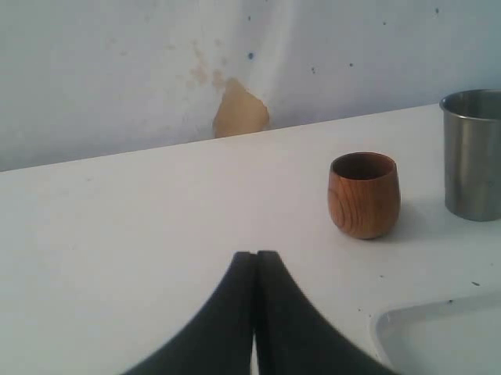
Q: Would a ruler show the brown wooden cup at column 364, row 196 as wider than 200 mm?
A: no
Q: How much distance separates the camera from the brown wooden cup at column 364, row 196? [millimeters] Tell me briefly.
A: 378 mm or so.
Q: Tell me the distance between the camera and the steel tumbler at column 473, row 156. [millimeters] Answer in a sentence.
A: I'd estimate 374 mm.
